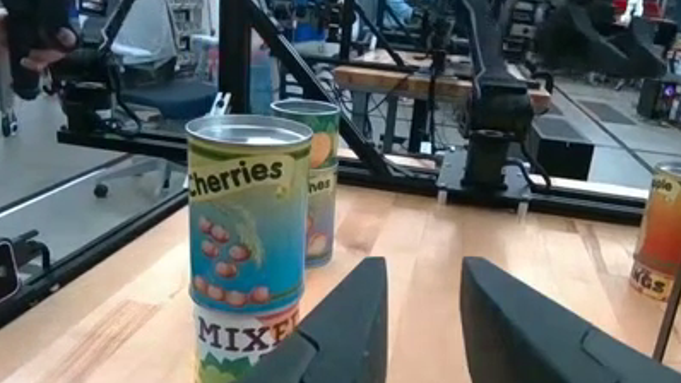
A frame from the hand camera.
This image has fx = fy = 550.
The pale-lidded can at x=248, y=149 sits 7.3 inches from the gripper's fingertips.
